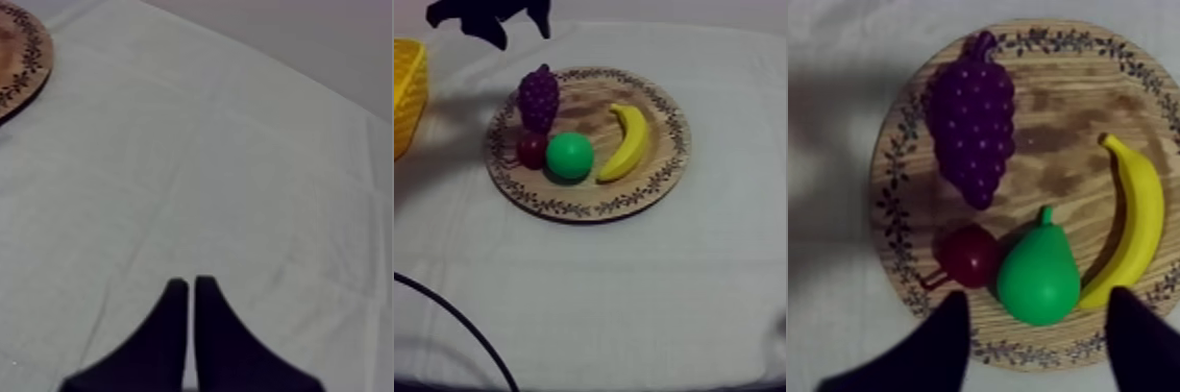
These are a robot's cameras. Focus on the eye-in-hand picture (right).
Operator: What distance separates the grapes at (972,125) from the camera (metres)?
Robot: The grapes at (972,125) sits about 0.296 m away.
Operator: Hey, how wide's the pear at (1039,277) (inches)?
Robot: 2.6 in or so.
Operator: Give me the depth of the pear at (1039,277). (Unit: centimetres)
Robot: Approximately 31.0 cm.
